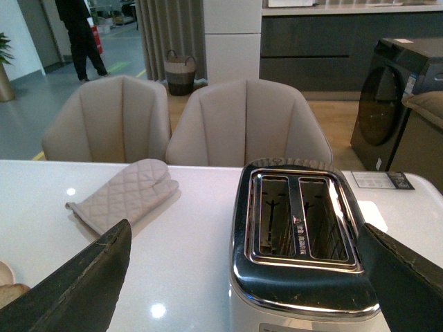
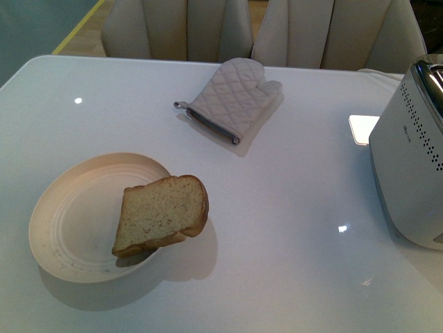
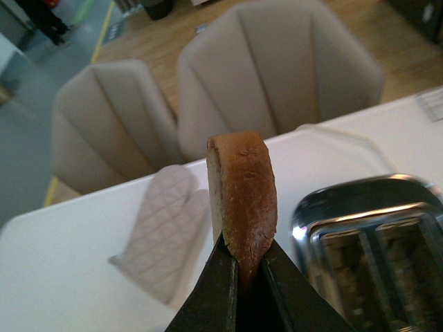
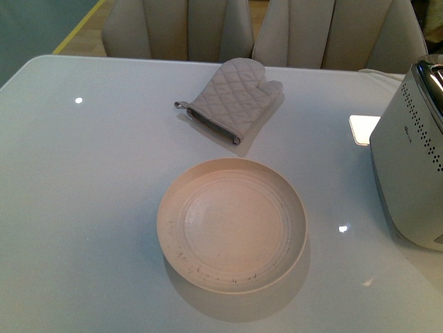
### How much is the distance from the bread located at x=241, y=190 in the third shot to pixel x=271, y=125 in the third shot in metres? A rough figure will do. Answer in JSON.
{"result_m": 0.72}

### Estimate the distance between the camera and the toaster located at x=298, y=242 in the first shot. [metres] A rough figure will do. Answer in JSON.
{"result_m": 0.30}

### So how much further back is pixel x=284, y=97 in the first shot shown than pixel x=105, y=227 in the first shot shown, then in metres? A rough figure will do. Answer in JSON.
{"result_m": 0.33}

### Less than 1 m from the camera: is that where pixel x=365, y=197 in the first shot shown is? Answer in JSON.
{"result": true}

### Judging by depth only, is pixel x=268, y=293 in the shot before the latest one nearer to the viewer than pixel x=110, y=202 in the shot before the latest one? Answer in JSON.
{"result": true}

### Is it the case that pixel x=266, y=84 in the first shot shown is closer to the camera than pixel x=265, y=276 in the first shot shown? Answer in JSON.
{"result": false}

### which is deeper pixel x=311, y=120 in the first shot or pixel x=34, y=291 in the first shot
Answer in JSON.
{"result": "pixel x=311, y=120 in the first shot"}

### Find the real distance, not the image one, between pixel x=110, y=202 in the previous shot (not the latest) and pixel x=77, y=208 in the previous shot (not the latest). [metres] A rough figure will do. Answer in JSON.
{"result_m": 0.11}

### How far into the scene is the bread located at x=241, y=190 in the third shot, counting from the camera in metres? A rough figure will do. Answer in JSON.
{"result_m": 0.08}

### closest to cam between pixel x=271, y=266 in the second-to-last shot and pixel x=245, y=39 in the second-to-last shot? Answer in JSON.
{"result": "pixel x=271, y=266 in the second-to-last shot"}

